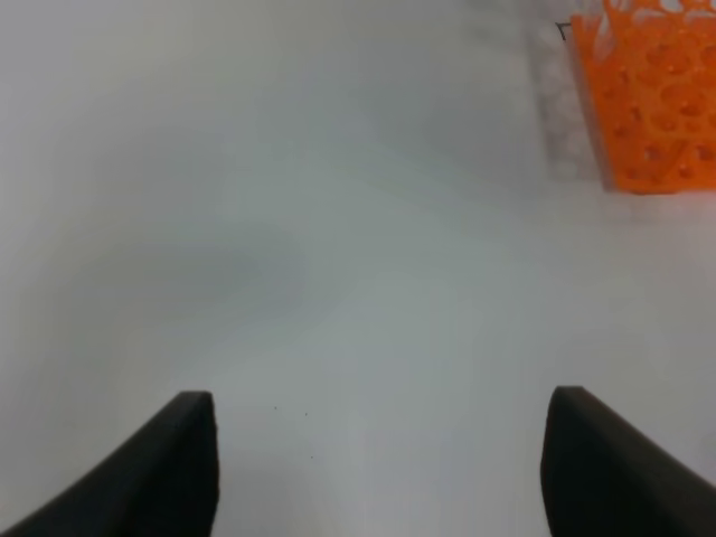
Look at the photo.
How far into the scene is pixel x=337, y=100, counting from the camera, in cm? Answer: Estimated at 47.4 centimeters.
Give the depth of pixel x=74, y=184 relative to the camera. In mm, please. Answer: Roughly 423 millimeters from the viewpoint.
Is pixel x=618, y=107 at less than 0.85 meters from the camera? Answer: yep
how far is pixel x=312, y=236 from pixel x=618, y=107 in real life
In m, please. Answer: Best guess: 0.220 meters.
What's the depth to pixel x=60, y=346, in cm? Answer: Looks like 36.6 centimeters.
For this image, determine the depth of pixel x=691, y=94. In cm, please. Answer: It's roughly 43.4 centimeters from the lens.
